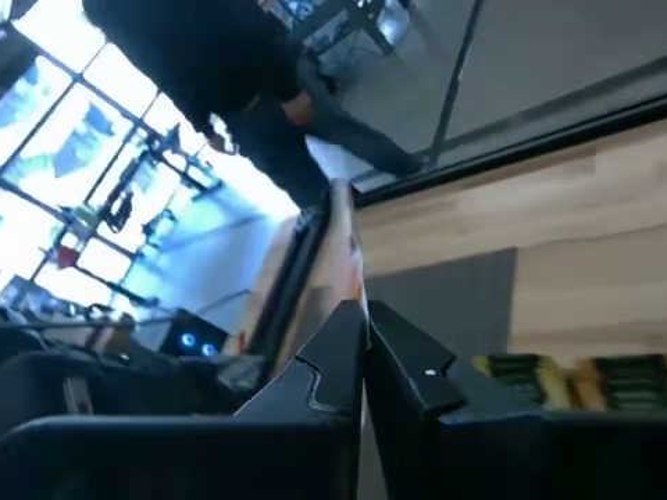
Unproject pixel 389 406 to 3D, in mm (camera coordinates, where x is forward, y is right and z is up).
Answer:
(82, 10, -28)

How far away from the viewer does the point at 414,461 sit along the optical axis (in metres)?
0.07

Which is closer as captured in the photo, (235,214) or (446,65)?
(446,65)

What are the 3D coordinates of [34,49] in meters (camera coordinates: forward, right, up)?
(4.102, -2.772, 1.860)

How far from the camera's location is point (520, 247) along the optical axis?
497 millimetres

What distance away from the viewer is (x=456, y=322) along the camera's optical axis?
19.84 inches

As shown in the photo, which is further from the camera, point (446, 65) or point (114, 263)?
point (114, 263)

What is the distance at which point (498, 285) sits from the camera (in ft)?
1.61

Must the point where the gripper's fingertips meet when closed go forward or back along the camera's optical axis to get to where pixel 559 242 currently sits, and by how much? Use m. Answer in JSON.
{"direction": "forward", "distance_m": 0.357}

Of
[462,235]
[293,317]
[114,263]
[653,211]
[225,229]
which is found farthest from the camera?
[114,263]

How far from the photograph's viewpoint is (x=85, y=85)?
4302mm

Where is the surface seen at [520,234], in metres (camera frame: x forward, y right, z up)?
(0.507, 0.208, 0.018)

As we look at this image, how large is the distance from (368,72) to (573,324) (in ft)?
11.06

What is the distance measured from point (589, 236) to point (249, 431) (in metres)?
0.48

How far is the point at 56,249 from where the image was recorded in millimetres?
4069

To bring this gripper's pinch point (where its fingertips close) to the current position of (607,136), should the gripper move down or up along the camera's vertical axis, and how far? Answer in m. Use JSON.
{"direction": "up", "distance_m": 0.141}

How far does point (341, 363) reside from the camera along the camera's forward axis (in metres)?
0.07

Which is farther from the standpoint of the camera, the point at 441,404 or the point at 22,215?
the point at 22,215

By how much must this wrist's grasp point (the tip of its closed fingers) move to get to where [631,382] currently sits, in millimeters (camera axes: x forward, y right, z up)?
(188, 186, -68)

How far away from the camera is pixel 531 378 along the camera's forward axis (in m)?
0.34

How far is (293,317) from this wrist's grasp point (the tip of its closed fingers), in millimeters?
654

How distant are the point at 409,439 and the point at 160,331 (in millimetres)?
2257

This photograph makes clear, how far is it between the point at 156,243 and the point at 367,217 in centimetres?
440.7

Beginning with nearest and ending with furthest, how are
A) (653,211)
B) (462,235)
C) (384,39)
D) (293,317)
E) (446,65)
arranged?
(653,211) → (462,235) → (293,317) → (446,65) → (384,39)

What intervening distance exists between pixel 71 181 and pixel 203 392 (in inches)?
169.65

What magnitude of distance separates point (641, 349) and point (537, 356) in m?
0.09

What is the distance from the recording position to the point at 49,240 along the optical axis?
4067mm
